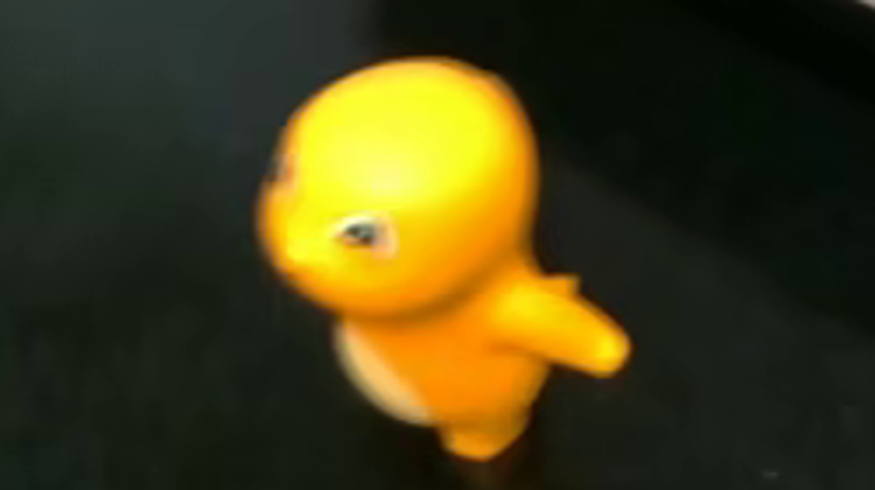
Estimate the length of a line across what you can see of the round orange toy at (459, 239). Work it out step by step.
Physical size ≈ 5.8 cm
Edges: (338, 320), (533, 190)
Size in the image = √((533 − 338)² + (320 − 190)²) = 234 px
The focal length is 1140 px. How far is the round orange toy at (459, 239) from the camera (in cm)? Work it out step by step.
Distance = focal length × physical size ÷ size in the image = 1140 × 5.8 ÷ 234 = 28.3 cm
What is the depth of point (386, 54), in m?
0.48
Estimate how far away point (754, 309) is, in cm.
38.6
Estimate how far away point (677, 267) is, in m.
0.40
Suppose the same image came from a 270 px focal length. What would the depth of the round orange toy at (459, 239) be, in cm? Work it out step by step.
Distance = focal length × physical size ÷ size in the image = 270 × 5.8 ÷ 234 = 6.7 cm
